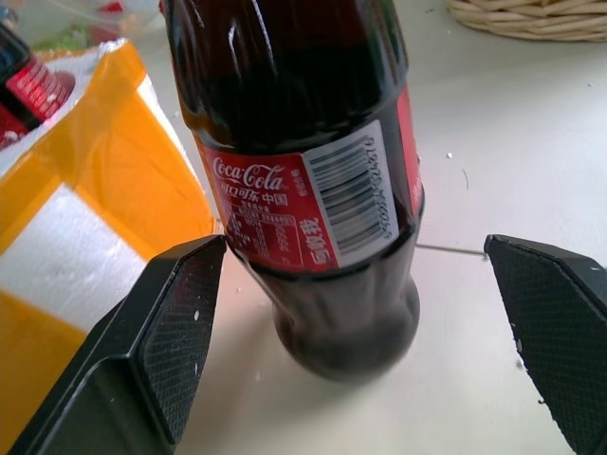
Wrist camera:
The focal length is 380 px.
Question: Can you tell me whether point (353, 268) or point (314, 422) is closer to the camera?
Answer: point (353, 268)

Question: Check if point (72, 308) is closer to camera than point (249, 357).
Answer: yes

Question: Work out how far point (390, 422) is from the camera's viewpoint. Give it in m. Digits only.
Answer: 0.122

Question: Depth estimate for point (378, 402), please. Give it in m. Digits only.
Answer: 0.127

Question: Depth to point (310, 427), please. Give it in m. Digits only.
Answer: 0.127

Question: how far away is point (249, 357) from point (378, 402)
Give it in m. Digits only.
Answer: 0.052

